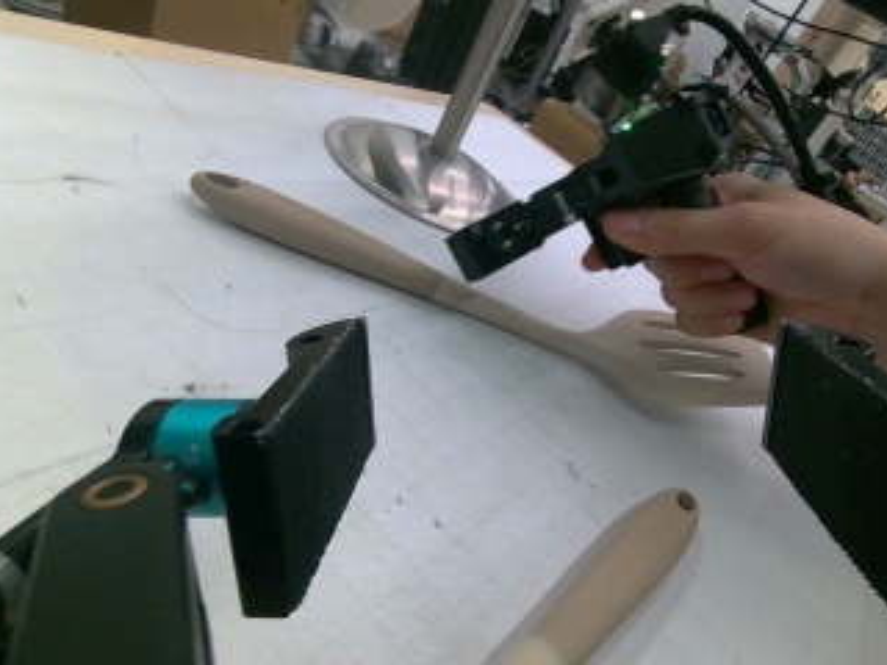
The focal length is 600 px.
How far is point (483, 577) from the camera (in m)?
0.19
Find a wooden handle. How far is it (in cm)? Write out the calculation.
Pixel: (261, 211)
Endpoints: (191, 181), (438, 287)
Span in pixels = √((438 − 191)² + (287 − 181)²) = 269 px
Actual span ≈ 11.7 cm
Distance = focal length × actual span / span in pixels = 600 × 11.7 / 269 = 26.1 cm
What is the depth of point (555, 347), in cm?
31.9
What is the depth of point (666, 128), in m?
0.26
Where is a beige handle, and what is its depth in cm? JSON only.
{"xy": [644, 538], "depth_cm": 21.5}
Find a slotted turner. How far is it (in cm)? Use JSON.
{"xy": [669, 367], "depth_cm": 32.9}
